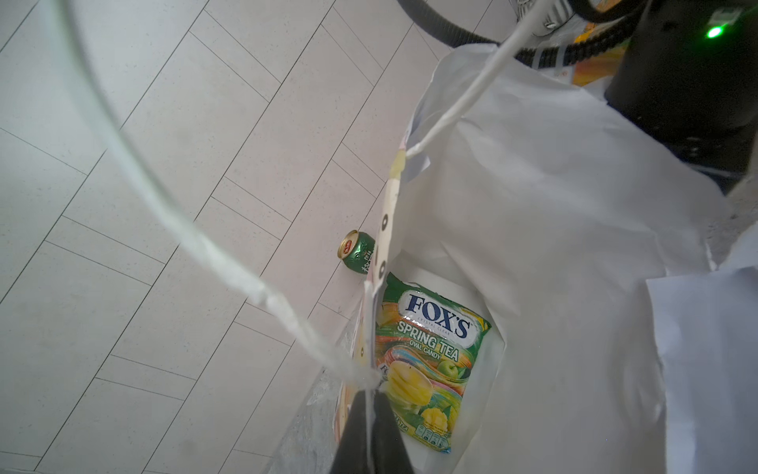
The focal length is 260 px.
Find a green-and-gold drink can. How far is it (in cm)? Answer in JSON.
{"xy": [356, 247], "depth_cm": 42.8}
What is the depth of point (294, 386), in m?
0.547
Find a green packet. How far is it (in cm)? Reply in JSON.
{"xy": [430, 331], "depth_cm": 25.1}
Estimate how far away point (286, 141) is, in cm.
46.7
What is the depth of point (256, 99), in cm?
43.6
